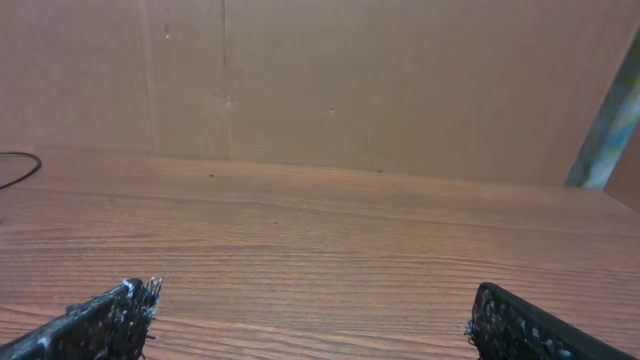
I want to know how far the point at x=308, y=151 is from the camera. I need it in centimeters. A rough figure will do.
Approximately 63 centimeters.

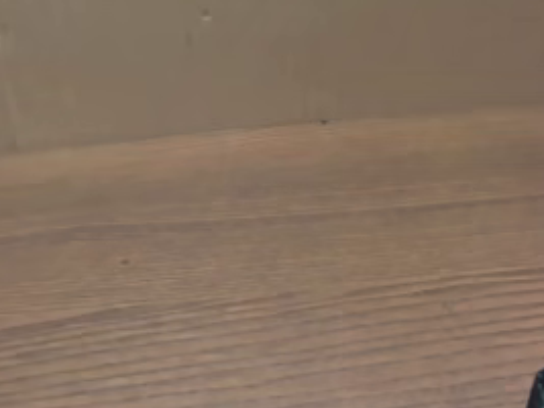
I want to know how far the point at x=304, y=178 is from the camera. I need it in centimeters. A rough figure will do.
Approximately 54 centimeters.

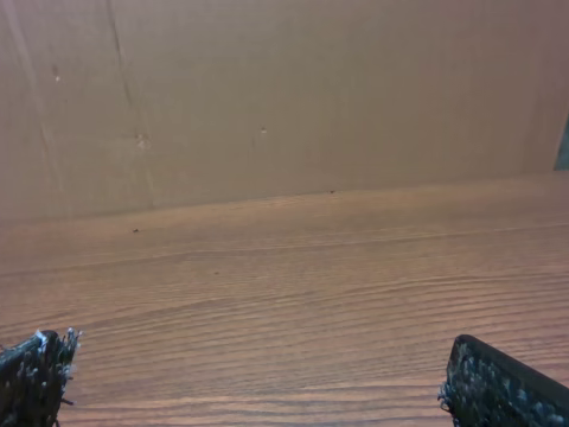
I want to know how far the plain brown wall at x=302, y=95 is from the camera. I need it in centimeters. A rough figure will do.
Approximately 57 centimeters.

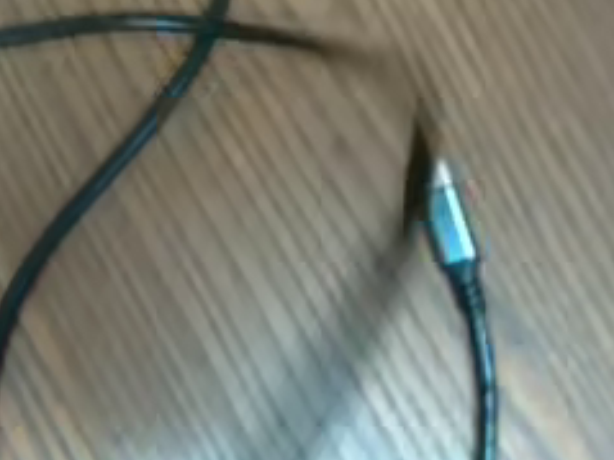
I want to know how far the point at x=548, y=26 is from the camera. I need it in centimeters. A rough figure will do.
Approximately 26 centimeters.

